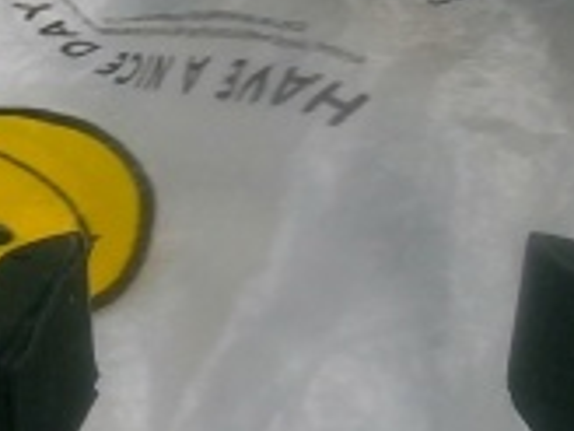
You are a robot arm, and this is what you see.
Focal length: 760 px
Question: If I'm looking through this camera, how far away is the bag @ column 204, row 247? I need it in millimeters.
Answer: 251 mm.

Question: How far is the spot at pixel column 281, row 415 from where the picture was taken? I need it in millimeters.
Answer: Roughly 215 mm from the viewpoint.

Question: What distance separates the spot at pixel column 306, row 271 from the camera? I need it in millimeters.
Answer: The depth is 247 mm.

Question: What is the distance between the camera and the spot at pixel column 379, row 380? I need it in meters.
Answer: It's 0.23 m away.

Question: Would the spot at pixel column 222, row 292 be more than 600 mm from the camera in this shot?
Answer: No.

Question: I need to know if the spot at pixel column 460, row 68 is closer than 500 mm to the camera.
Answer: Yes.

